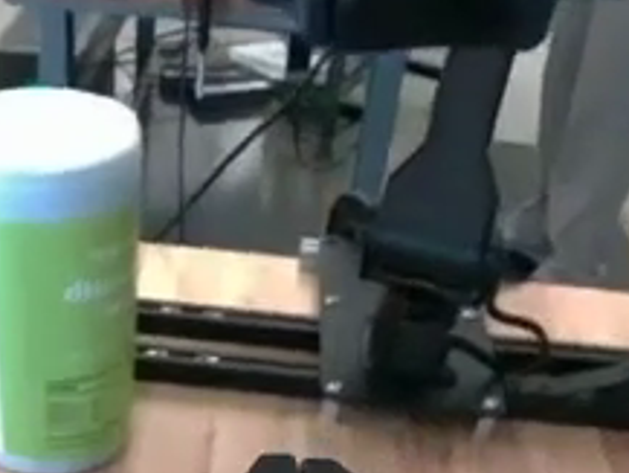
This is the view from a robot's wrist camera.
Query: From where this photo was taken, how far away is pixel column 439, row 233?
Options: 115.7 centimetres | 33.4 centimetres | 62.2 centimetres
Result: 62.2 centimetres
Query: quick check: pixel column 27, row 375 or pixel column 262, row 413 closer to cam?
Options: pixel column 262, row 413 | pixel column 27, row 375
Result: pixel column 27, row 375
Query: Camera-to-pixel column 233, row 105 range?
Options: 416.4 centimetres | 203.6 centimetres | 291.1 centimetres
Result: 291.1 centimetres
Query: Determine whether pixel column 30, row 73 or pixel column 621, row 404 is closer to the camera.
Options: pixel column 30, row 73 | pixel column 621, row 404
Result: pixel column 621, row 404
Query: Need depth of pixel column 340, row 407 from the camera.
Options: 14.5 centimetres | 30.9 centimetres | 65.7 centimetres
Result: 65.7 centimetres
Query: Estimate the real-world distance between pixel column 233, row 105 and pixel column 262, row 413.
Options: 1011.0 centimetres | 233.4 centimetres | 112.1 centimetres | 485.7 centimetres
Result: 233.4 centimetres
